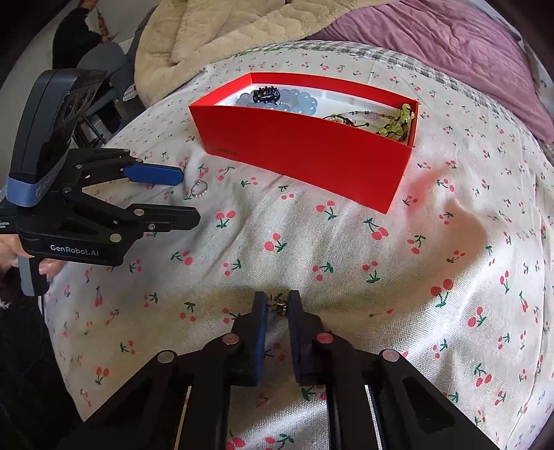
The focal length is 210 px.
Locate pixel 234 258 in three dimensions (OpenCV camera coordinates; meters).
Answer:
(-0.027, 0.010, 0.133)

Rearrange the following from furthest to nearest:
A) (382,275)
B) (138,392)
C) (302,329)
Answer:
(382,275) → (302,329) → (138,392)

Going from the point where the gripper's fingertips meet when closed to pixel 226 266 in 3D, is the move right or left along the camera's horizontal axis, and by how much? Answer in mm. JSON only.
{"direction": "left", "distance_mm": 33}

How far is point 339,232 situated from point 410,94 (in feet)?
0.932

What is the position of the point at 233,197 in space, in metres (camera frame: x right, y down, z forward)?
(-0.034, -0.035, 0.157)

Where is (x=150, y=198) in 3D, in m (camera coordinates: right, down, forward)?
(-0.120, -0.043, 0.172)

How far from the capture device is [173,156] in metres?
0.188

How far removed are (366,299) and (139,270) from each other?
0.495 ft

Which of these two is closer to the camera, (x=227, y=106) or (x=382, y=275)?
(x=382, y=275)

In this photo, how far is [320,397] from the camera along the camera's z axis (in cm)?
7.7

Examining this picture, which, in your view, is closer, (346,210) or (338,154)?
(338,154)

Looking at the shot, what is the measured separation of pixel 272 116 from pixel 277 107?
48 mm

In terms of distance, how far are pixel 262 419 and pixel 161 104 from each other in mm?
522

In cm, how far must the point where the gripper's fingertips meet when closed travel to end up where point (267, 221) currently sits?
5.4

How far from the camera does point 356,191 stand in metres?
0.134

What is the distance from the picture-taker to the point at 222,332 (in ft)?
0.357

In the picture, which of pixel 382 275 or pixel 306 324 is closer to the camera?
pixel 306 324

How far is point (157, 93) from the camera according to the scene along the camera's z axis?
45.1 cm

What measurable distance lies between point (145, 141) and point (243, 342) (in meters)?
0.317

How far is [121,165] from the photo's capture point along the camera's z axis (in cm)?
13.8

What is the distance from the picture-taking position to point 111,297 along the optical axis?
0.122 meters

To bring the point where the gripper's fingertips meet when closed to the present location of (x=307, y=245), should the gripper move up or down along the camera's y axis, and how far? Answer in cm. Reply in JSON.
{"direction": "up", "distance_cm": 3.5}

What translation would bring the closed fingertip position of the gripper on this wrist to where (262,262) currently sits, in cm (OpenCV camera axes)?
(-1.1, -2.5, 0.0)

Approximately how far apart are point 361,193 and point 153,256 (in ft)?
0.503

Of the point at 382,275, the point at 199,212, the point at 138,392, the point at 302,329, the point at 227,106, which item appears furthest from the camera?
the point at 199,212

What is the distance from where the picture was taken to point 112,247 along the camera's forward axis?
88mm

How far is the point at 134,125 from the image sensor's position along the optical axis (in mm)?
325
